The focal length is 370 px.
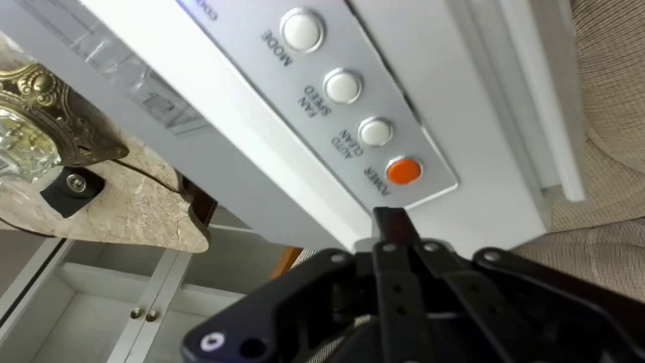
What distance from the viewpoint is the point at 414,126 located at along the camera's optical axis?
15.3cm

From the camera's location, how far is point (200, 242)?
78.4 cm

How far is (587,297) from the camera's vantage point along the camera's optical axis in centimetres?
9.9

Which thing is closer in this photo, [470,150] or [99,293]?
[470,150]

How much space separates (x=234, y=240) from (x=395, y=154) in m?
1.378

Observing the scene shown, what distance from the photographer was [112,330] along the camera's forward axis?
1.446 m

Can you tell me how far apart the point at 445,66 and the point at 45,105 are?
0.531 meters

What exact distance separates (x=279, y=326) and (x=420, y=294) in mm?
36

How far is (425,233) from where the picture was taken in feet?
0.661

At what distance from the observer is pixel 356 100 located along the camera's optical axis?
144 millimetres

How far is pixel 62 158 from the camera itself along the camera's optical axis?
20.90 inches

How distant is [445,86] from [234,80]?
3.15 inches

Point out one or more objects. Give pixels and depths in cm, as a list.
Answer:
- orange POWER button (403, 172): 16.8 cm

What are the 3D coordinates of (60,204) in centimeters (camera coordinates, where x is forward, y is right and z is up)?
(68.9, -49.2, -3.8)

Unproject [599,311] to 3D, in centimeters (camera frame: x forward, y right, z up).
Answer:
(9.5, 7.0, -3.3)

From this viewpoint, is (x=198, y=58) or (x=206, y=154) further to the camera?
(x=206, y=154)

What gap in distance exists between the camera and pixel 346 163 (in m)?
0.167

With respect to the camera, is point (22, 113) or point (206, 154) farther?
point (22, 113)
